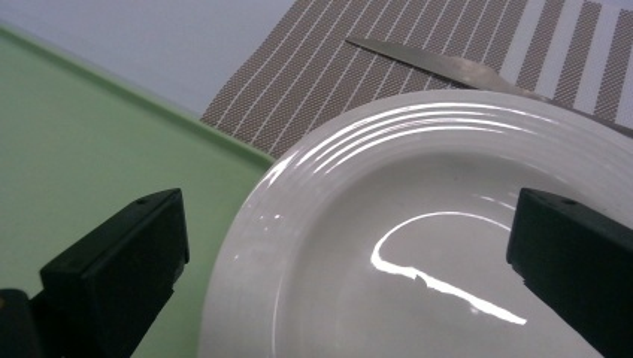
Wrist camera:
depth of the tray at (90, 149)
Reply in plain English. The tray at (90, 149) lies at roughly 196 mm from the camera.
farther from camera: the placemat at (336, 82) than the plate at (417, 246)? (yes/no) yes
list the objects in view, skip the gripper plate, knife, striped placemat, green tray
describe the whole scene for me A shiny white plate sits in front of the gripper, with a green tray to its left. Behind it, a knife lies on a striped placemat on a pale surface. Two dark gripper fingers show at the left and right edges.
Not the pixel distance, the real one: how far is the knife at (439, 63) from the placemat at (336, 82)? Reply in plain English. A straight line from the knife at (439, 63) to the placemat at (336, 82) would be 67 mm long.
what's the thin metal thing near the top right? It's a knife.
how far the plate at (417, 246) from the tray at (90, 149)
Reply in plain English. The plate at (417, 246) and the tray at (90, 149) are 197 mm apart.
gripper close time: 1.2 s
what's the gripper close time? 1.2 s
